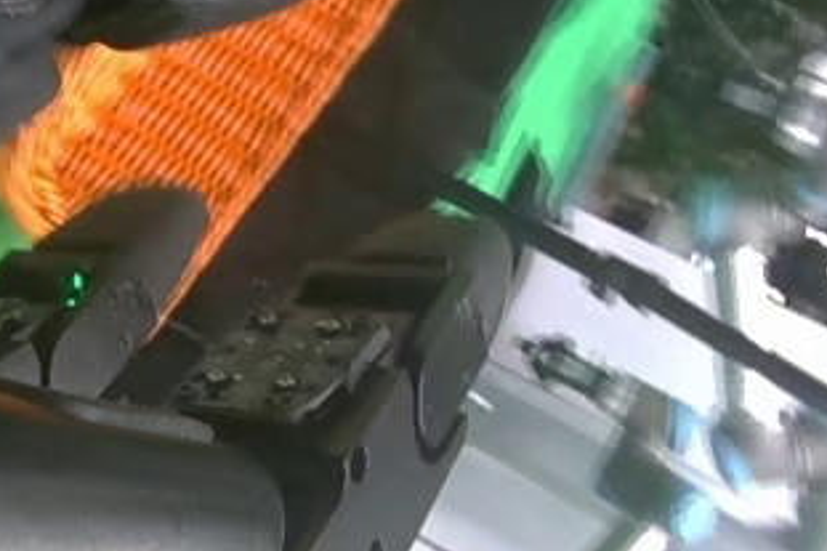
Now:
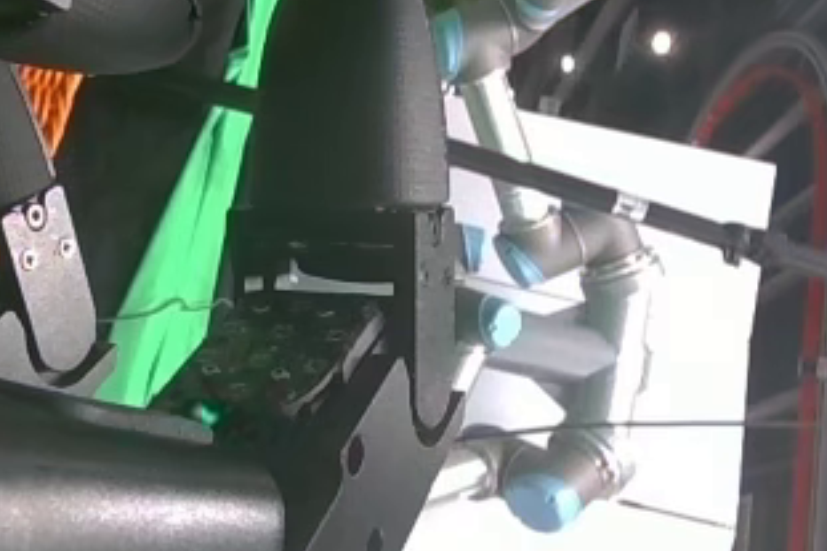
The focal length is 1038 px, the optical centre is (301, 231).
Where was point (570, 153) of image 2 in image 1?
[818, 360]
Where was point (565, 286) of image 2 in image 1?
[776, 500]
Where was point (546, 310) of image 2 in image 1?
[747, 517]
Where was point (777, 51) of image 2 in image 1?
out of view
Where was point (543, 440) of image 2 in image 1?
out of view
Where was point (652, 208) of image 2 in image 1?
out of view
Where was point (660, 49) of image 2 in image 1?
out of view
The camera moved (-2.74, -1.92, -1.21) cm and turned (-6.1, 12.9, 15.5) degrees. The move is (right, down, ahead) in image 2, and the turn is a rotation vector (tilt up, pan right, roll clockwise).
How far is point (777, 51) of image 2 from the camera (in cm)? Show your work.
Match in image 1: out of view, so can't triangulate
Depth by eye ≈ 486.2 cm
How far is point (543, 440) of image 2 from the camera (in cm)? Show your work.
Match in image 1: out of view, so can't triangulate
Depth by eye ≈ 179.4 cm
